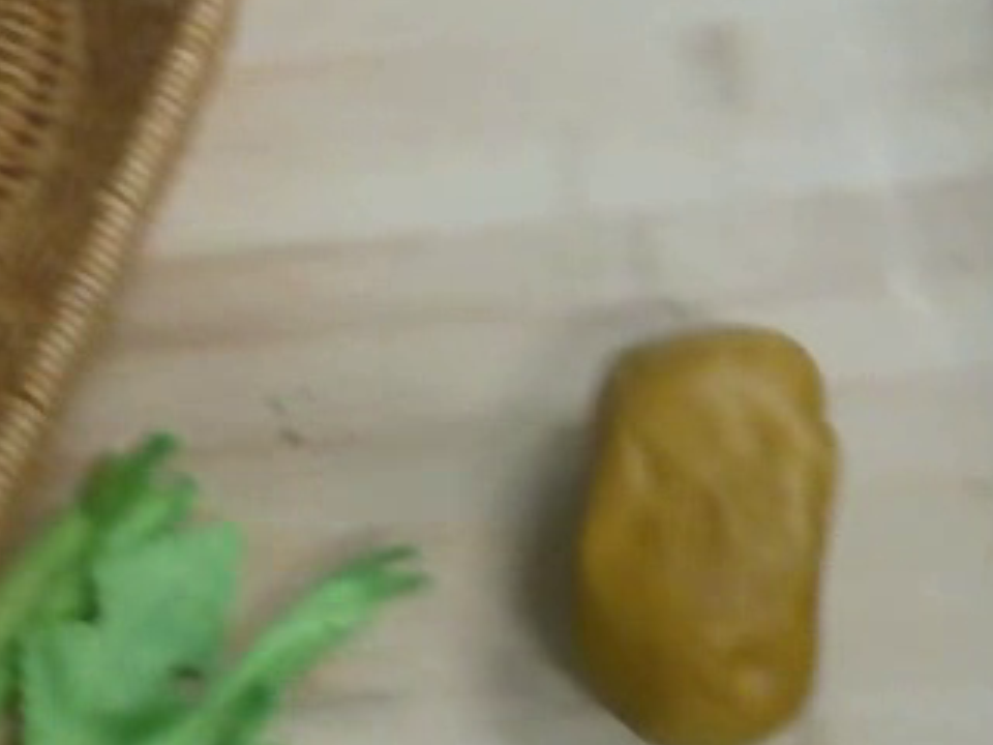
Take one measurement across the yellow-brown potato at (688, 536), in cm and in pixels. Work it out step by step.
True span ≈ 5.0 cm
Edges: (580, 525), (824, 551)
Span in the image = sqrt((824 - 580)^2 + (551 - 525)^2) = 245 px
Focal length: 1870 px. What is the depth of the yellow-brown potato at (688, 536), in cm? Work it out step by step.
Depth = focal length * true span / span in the image = 1870 * 5.0 / 245 = 38.2 cm
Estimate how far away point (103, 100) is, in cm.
43.6
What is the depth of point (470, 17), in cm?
45.9
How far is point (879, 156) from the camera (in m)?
0.451
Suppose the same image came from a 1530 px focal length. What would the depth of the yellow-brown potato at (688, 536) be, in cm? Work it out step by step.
Depth = focal length * true span / span in the image = 1530 * 5.0 / 245 = 31.2 cm
